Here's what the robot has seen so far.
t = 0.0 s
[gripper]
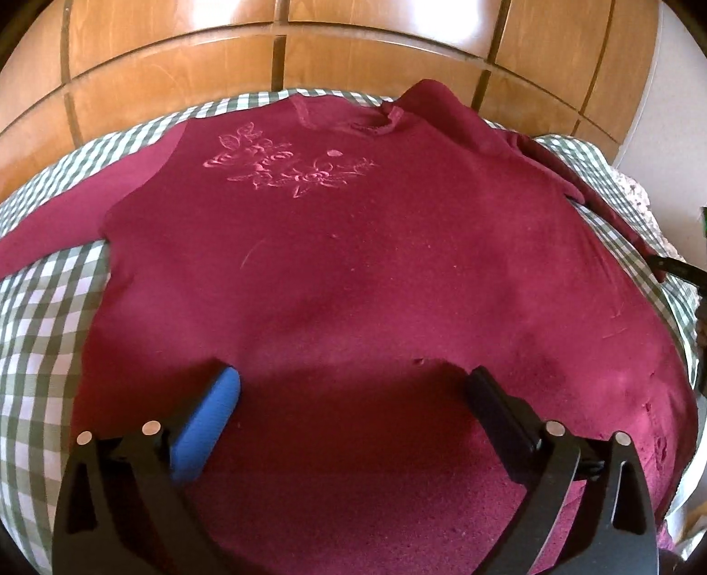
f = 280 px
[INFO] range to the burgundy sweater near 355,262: 5.1 inches
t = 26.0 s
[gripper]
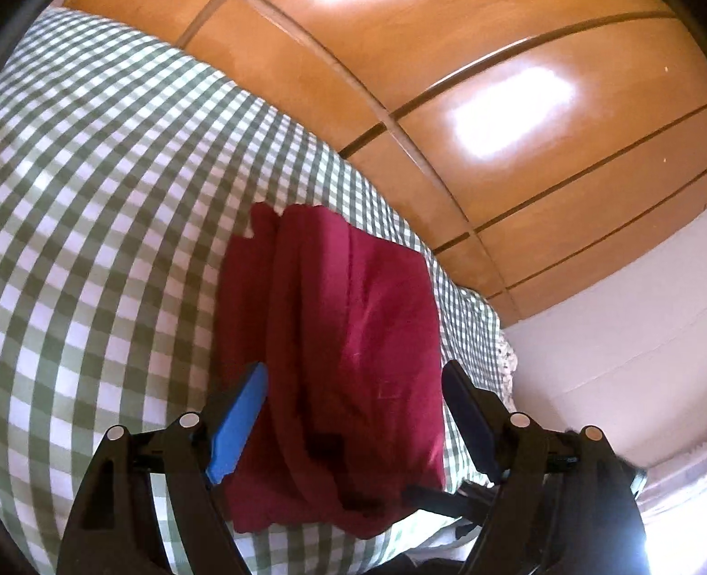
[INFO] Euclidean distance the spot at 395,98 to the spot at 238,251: 15.4 inches
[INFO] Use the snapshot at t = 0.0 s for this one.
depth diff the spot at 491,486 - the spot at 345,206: -3.3 inches
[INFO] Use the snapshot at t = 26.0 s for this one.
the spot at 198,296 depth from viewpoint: 7.1 inches
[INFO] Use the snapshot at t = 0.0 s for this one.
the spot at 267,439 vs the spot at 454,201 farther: the spot at 454,201
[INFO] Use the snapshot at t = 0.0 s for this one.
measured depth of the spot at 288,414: 3.5 inches
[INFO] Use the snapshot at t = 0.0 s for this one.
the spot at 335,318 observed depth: 4.3 inches
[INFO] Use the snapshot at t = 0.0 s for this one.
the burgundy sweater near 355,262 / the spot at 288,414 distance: 2.9 inches
